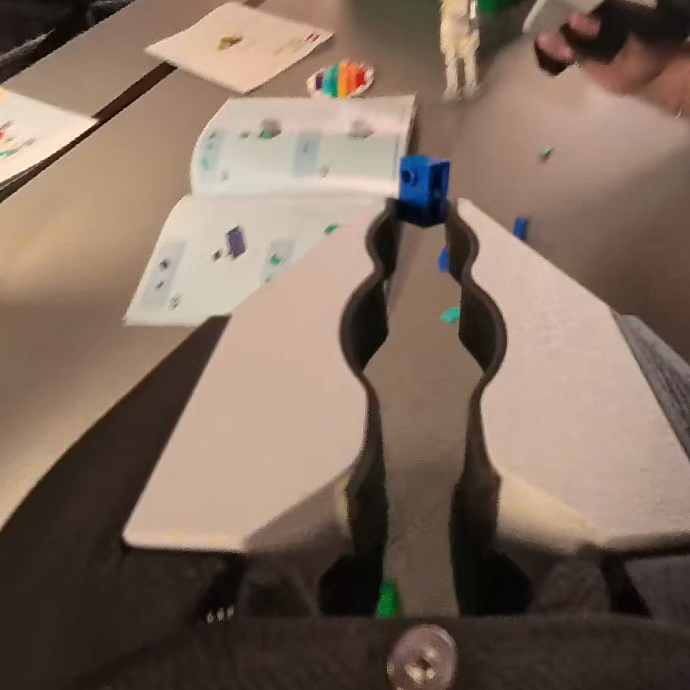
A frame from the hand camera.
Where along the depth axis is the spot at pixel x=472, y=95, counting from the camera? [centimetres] 49.9 centimetres
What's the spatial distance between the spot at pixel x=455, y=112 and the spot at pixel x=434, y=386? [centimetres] 27.9 centimetres
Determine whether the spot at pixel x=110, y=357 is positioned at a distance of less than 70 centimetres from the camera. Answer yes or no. yes
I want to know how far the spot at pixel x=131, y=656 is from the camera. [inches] 2.4 inches
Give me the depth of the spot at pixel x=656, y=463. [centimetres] 7.0 centimetres
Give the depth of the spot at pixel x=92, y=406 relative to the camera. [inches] 15.1 inches
